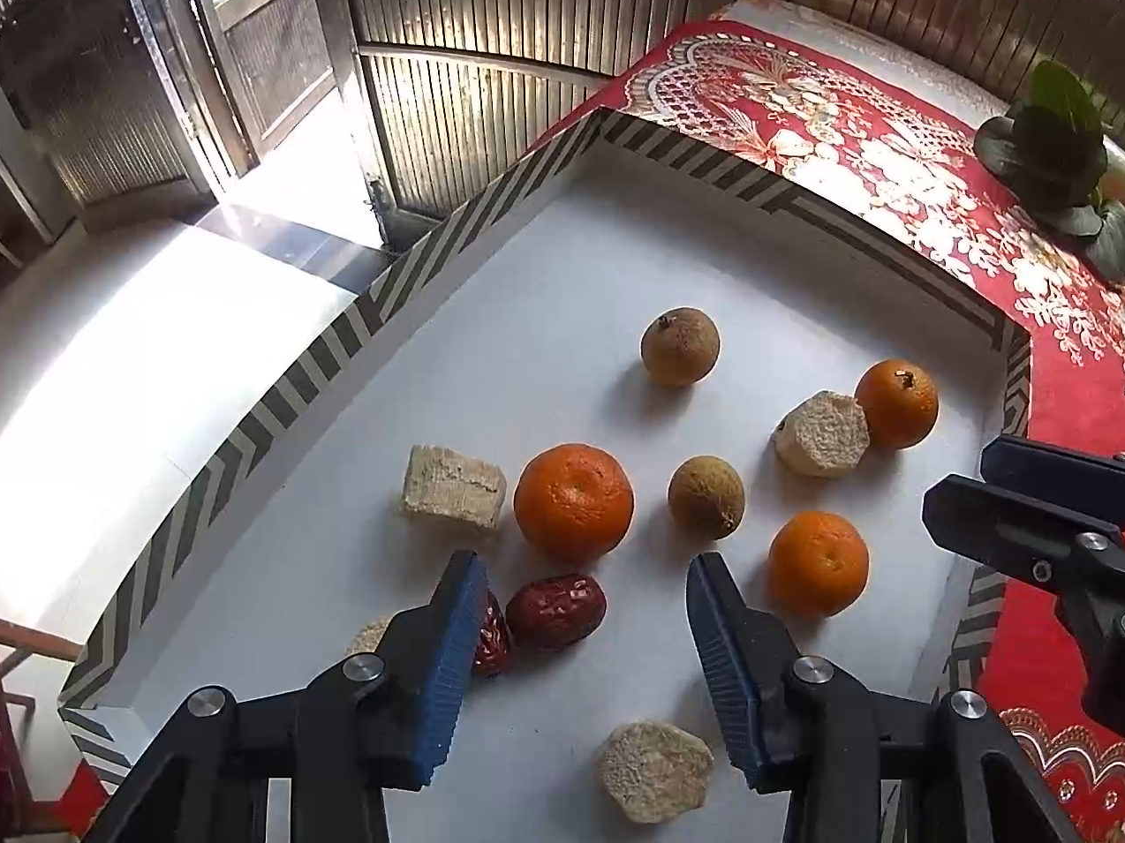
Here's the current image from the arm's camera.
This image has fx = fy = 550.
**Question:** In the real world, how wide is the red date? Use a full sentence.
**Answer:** Width-wise, the red date comes in at 3 centimetres.

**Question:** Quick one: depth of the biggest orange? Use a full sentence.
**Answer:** The range from the camera to the biggest orange is 14 centimetres.

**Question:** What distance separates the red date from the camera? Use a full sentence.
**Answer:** Seen from the camera, the red date lies at a depth of 14 centimetres.

